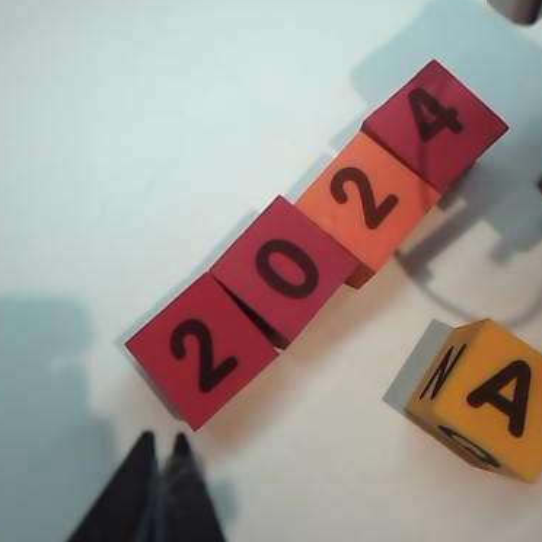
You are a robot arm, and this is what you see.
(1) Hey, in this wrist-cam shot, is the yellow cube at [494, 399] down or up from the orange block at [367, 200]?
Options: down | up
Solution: down
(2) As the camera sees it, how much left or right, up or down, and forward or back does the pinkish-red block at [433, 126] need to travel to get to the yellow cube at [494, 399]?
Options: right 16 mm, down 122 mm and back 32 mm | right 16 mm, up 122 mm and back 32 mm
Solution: right 16 mm, down 122 mm and back 32 mm
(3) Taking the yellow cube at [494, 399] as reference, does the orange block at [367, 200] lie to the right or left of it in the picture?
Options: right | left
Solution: left
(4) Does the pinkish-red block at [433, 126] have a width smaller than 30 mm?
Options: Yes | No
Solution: No
